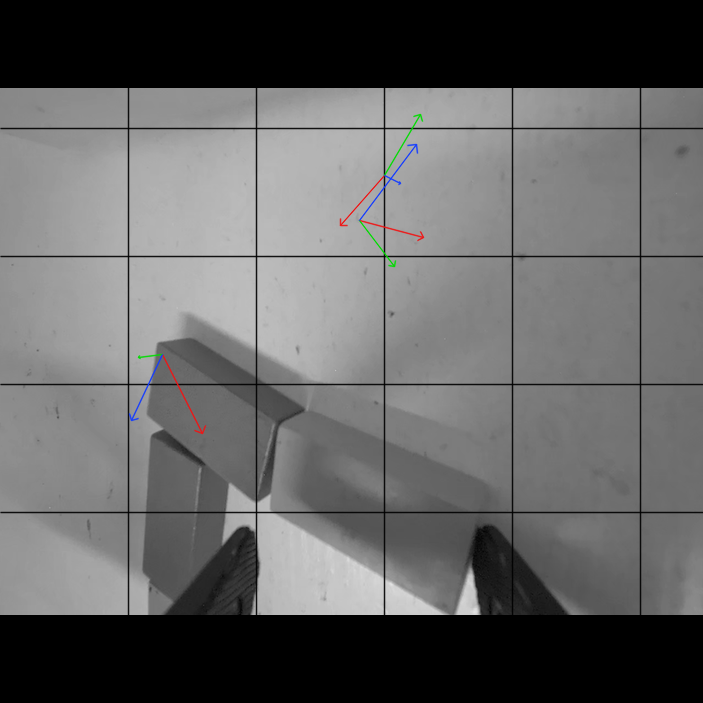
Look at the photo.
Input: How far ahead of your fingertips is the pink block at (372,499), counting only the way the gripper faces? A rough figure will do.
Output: 9 mm
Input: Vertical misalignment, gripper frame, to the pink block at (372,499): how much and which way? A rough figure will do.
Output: Up 5 mm
